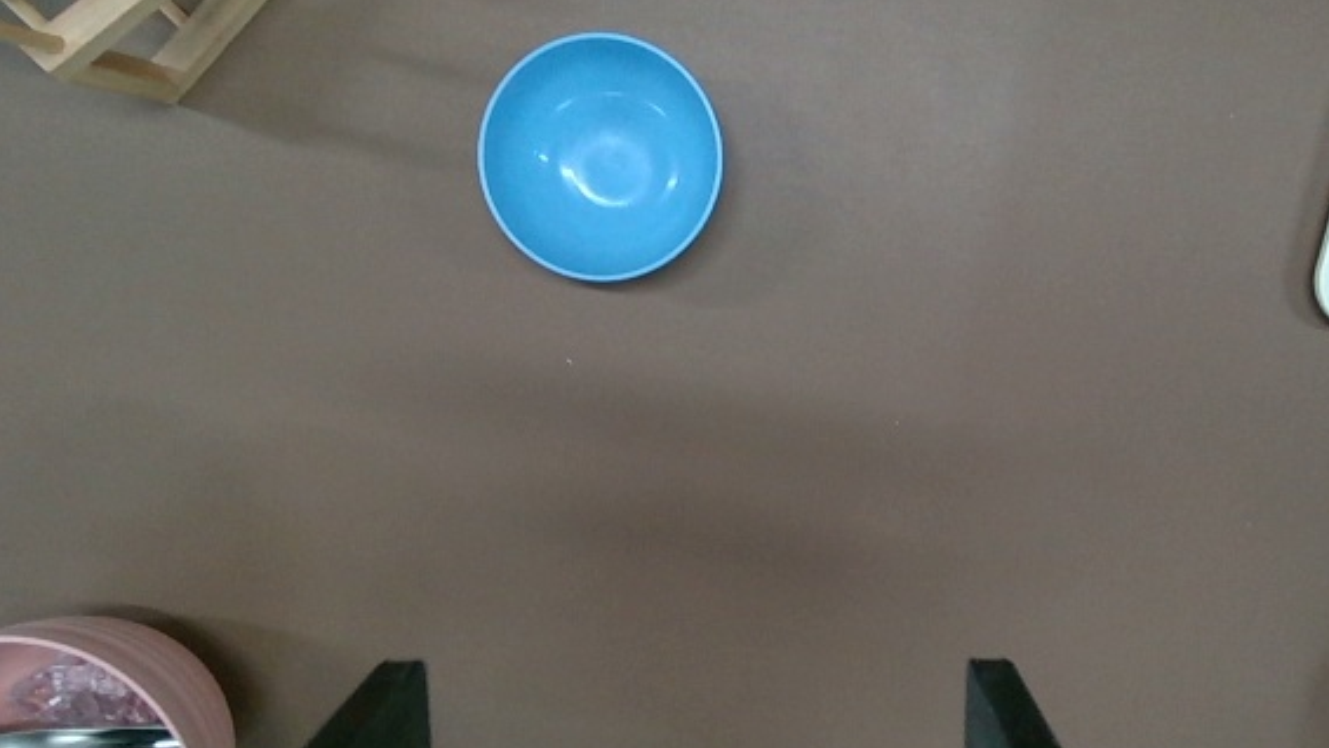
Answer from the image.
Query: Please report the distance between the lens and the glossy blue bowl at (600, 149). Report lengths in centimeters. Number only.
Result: 53.9
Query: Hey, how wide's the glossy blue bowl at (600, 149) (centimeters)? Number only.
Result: 13.7
